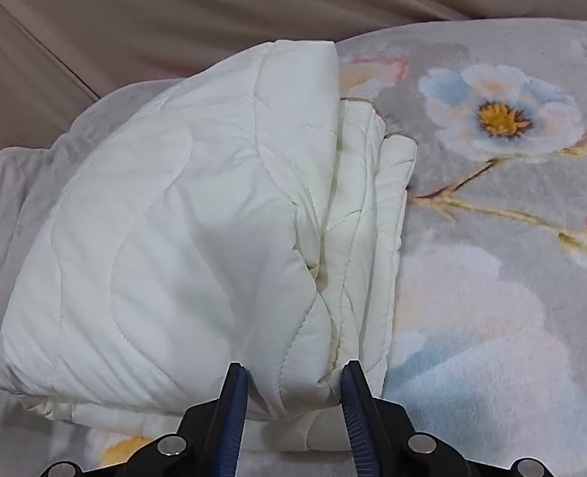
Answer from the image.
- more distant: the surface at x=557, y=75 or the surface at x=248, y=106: The surface at x=557, y=75
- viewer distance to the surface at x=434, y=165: 28.1cm
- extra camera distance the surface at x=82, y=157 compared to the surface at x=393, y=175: 28.3cm
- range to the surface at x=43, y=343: 14.5cm
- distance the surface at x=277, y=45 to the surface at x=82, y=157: 41.4cm
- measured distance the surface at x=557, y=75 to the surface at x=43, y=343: 49.8cm
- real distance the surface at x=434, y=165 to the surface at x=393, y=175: 8.5cm
